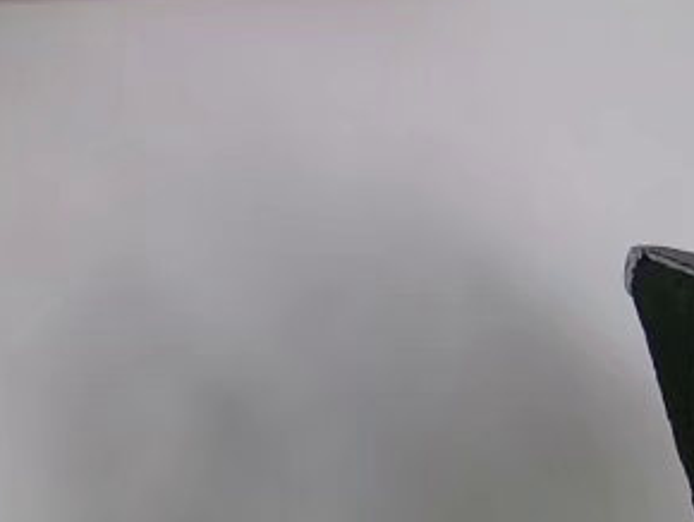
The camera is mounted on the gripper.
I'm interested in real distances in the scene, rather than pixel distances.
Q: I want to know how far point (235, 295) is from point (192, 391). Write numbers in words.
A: two centimetres
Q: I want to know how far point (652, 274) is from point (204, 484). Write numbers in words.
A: nine centimetres
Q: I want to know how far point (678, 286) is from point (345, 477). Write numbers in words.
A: nine centimetres
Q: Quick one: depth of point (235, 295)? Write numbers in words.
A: nineteen centimetres
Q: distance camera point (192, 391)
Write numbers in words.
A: seventeen centimetres
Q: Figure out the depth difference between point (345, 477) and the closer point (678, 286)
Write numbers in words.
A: seven centimetres
